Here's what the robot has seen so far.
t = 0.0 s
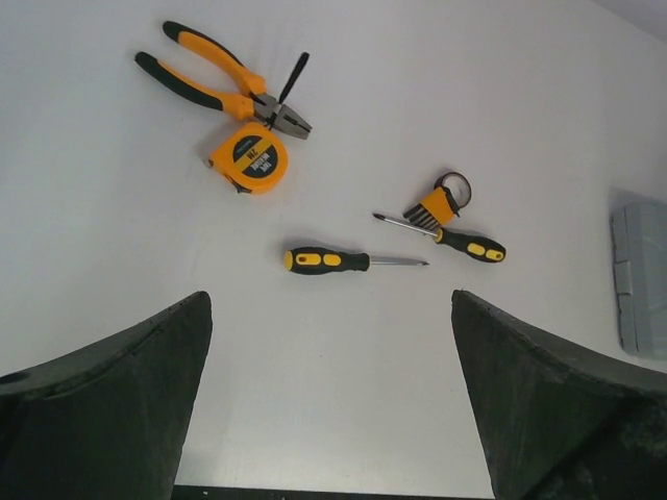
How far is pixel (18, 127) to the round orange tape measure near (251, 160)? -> ~18.3 centimeters
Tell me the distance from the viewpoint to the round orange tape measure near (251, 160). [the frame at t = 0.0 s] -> Roughly 36.1 centimeters from the viewpoint.
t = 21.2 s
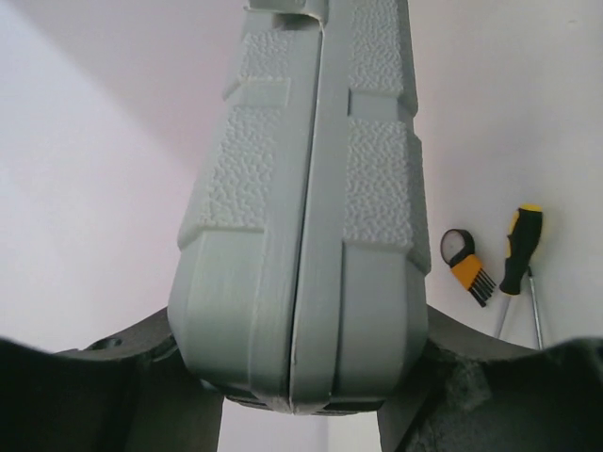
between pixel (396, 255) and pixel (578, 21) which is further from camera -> Pixel (578, 21) is farther.
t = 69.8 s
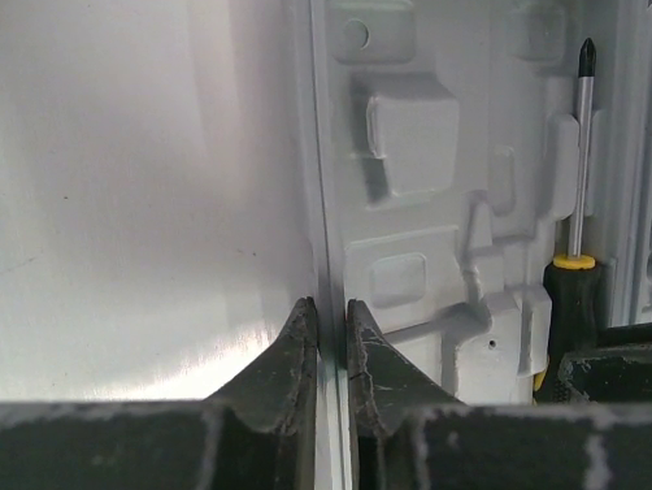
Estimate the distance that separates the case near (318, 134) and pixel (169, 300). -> Roughly 6.4 centimeters in a straight line.
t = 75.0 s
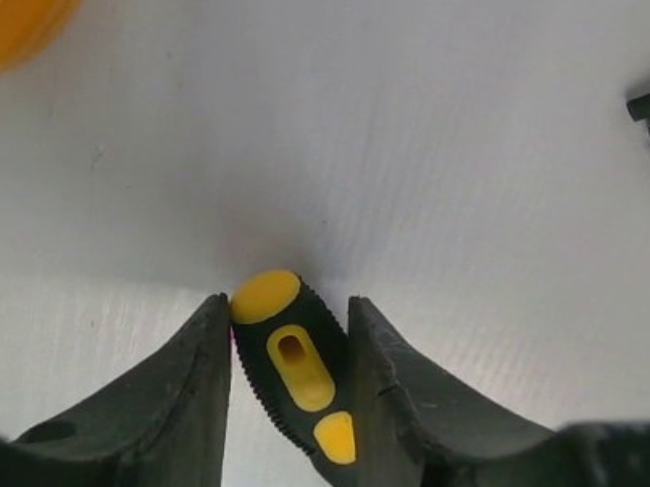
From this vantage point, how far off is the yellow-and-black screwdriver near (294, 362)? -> The depth is 14.3 centimeters.
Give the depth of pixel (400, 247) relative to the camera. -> Somewhere near 16.0 centimeters.
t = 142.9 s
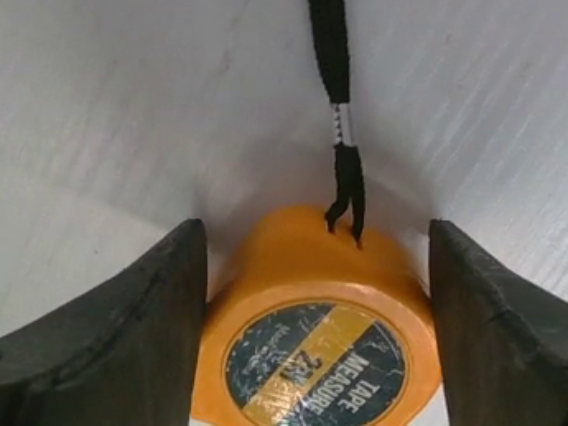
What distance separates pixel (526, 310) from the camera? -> I'd say 9.1 centimeters.
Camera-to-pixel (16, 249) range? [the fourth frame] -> 14.9 centimeters or so.
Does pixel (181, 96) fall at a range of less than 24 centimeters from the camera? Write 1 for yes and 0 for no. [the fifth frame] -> 1
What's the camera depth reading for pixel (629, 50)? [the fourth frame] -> I'd say 15.0 centimeters.
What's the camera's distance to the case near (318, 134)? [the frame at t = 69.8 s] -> The case near (318, 134) sits about 14.0 centimeters away.
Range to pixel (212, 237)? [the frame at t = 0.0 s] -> It's 35.7 centimeters away.
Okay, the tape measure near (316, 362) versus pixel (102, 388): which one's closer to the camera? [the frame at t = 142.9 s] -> That's pixel (102, 388).
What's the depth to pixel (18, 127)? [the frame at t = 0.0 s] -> Maybe 31.8 centimeters.
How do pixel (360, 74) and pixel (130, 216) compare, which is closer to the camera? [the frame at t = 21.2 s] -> Pixel (360, 74) is closer.
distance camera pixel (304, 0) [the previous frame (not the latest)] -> 13.8 centimeters.
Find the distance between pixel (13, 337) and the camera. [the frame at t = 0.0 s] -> Close to 29.5 centimeters.
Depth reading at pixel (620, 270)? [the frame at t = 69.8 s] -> Maybe 18.6 centimeters.
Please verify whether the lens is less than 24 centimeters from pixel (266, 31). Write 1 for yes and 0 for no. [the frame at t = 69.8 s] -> 1
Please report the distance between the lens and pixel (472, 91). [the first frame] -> Pixel (472, 91) sits about 49.5 centimeters away.
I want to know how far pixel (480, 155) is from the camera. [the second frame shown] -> Close to 38.8 centimeters.
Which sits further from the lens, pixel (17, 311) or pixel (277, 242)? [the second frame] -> Pixel (17, 311) is deeper.
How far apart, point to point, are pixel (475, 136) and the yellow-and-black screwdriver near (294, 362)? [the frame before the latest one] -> I get 6.9 centimeters.
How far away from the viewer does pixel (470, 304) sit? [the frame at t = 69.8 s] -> 18.3 centimeters.
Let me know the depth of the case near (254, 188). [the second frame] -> 6.8 centimeters or so.
